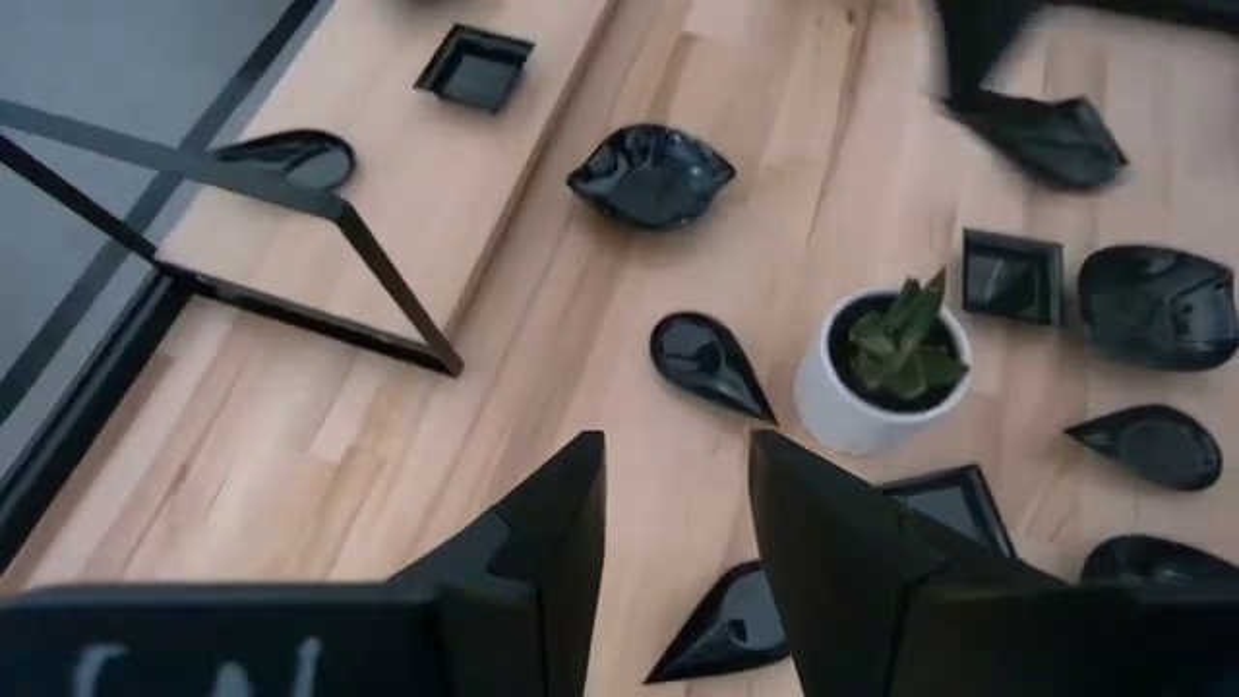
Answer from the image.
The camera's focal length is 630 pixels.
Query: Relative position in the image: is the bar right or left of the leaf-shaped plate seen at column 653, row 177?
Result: left
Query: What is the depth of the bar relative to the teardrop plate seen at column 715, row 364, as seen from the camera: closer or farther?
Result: closer
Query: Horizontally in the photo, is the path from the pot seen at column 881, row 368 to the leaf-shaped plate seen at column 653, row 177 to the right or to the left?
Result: left
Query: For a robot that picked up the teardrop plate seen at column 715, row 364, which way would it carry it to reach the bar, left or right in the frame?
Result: left
